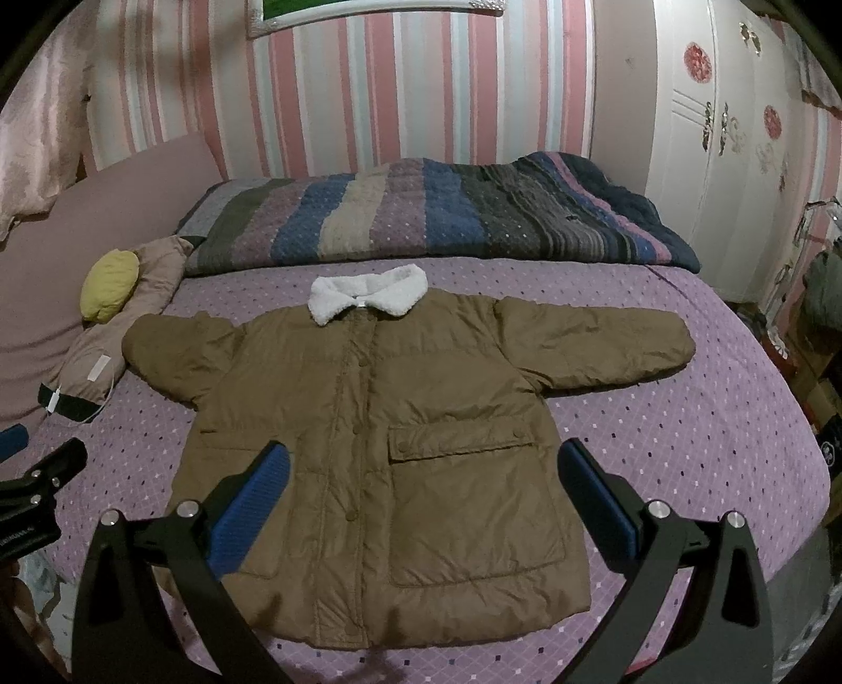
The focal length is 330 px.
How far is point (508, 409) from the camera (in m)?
0.470
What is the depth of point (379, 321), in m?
0.645
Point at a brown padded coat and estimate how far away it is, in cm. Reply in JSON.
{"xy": [425, 519], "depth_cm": 34.7}
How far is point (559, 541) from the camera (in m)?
0.316
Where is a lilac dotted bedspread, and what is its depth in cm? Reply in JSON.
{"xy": [668, 447], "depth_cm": 41.3}
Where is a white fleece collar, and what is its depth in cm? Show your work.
Position in the image: (393, 290)
Edges: (308, 303), (427, 287)
Size in pixels = sqrt((427 - 308)^2 + (303 - 287)^2) = 120 px
Actual size ≈ 26.1 cm
Depth = focal length * actual size / size in pixels = 330 * 26.1 / 120 = 71.8 cm
